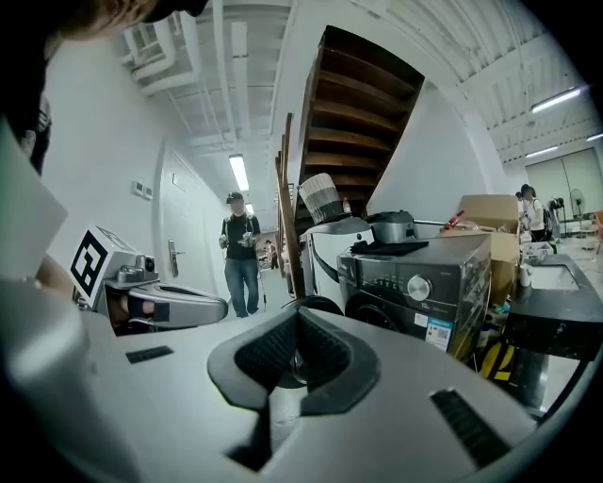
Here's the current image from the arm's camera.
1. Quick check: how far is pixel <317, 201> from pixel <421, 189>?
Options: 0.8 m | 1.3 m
1.3 m
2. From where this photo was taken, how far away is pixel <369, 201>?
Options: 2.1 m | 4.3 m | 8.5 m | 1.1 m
2.1 m
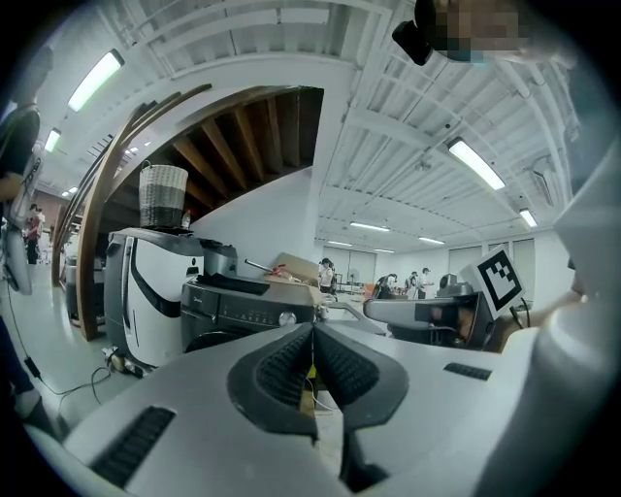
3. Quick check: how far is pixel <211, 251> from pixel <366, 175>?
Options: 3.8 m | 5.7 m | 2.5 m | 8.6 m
2.5 m
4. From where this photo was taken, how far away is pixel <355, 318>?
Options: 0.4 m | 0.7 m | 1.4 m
1.4 m
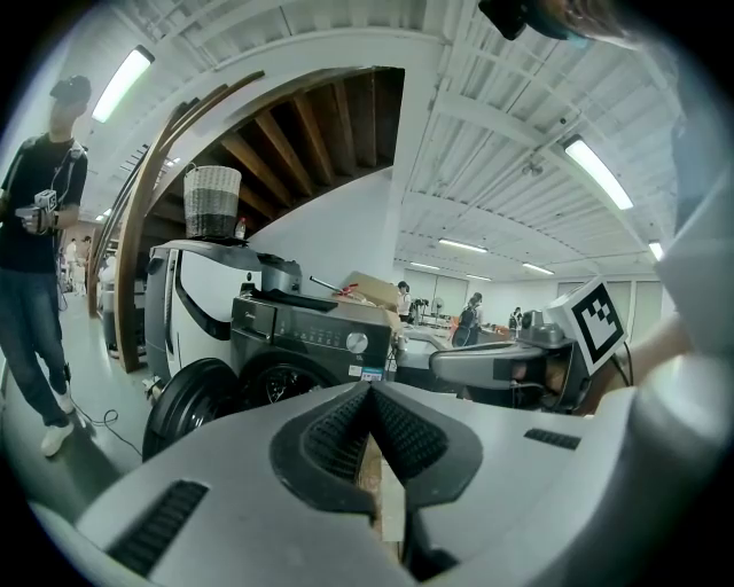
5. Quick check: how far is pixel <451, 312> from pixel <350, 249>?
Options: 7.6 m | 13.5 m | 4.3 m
4.3 m
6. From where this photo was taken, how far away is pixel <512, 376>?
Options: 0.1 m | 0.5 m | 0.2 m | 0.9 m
0.1 m
